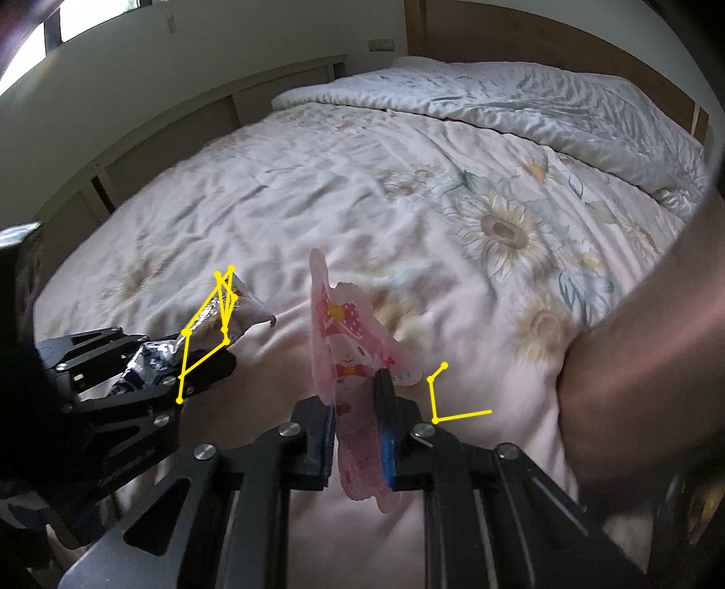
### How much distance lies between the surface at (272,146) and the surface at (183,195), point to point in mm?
172 mm

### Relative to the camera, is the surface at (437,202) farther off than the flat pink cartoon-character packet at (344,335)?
Yes

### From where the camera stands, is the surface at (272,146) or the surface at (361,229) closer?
The surface at (361,229)

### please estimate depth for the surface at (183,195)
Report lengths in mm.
329 mm

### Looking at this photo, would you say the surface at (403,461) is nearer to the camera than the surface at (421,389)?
Yes

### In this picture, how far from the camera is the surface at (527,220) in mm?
236 mm

